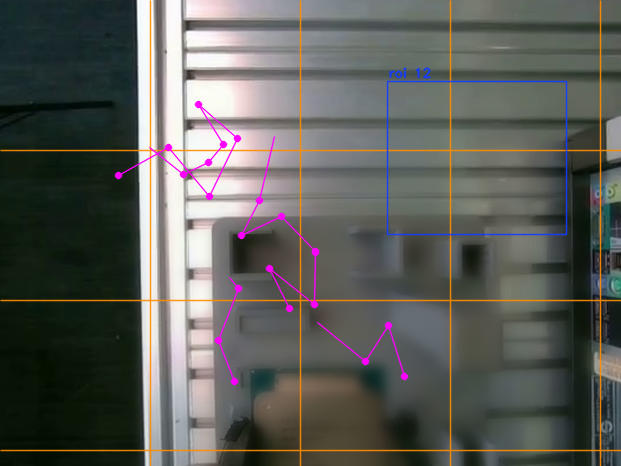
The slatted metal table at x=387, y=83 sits three hundred eighty-six millimetres from the camera.
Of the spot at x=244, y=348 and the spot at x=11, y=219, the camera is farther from the spot at x=11, y=219.
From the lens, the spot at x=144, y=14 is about three hundred seventy-three millimetres away.
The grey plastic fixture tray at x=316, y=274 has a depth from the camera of three hundred seventy millimetres.
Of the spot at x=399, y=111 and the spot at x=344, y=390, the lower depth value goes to the spot at x=344, y=390.
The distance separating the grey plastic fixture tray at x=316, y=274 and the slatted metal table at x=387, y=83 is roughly one hundred sixty-five millimetres.
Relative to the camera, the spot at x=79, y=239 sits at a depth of one thousand one hundred sixty-six millimetres.
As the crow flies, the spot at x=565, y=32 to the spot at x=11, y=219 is one thousand two hundred forty-one millimetres.
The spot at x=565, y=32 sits three hundred ninety-nine millimetres from the camera.
